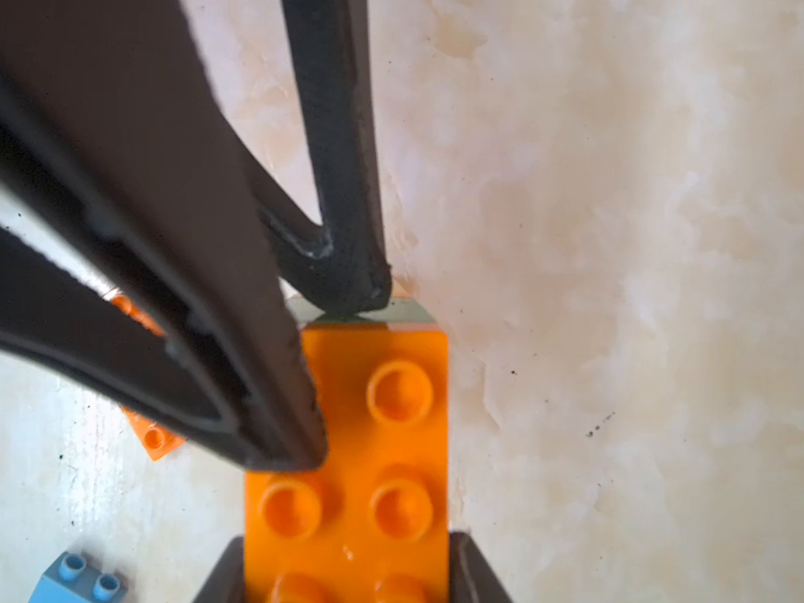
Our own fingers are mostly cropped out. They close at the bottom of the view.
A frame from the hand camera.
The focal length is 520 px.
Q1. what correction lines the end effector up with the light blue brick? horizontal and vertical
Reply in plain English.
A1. Go 10.9 cm left and 11.6 cm down.

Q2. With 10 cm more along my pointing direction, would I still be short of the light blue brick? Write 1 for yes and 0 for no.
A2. 0

